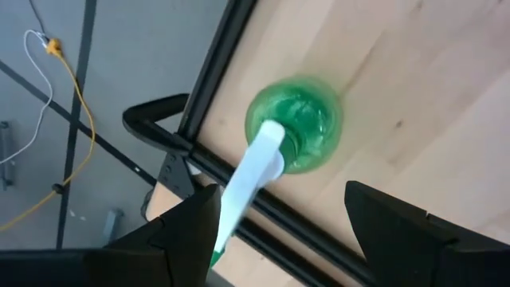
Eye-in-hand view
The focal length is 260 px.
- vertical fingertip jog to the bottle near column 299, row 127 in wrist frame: 0.001 metres up
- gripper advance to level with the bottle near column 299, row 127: 0.095 metres
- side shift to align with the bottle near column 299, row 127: 0.022 metres right
